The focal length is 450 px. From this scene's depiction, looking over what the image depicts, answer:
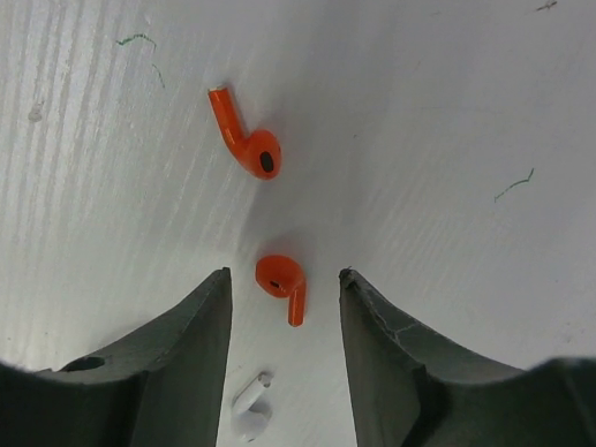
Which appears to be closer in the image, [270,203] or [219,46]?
[219,46]

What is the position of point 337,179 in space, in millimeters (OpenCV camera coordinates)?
(13, -15, 155)

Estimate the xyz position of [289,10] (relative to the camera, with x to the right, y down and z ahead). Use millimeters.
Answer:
(-2, -62, 131)

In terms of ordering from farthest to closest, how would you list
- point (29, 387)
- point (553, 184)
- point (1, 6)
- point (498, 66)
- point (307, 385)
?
point (307, 385) → point (553, 184) → point (498, 66) → point (1, 6) → point (29, 387)

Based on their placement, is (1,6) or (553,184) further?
(553,184)

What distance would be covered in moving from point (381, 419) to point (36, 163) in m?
0.13

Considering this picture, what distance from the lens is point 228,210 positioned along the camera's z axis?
0.509ft

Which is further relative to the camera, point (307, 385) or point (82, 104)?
point (307, 385)

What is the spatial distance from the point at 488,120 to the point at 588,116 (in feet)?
0.12

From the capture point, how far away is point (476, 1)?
13.5cm

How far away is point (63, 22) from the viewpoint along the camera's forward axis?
12.6 centimetres

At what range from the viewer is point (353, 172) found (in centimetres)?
15.4

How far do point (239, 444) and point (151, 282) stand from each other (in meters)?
0.09

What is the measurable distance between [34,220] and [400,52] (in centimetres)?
13.1

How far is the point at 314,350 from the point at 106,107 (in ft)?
0.39

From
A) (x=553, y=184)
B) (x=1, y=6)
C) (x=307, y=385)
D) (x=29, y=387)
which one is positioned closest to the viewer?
(x=29, y=387)

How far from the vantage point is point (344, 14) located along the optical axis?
13.3cm

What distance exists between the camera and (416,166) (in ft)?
0.51

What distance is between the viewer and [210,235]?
0.16m

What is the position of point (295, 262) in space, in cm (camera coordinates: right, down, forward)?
(-0.1, 1.4, 16.3)

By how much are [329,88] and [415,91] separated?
28 mm

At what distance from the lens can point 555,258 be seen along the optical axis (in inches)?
7.06

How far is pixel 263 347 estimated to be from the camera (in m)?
0.18
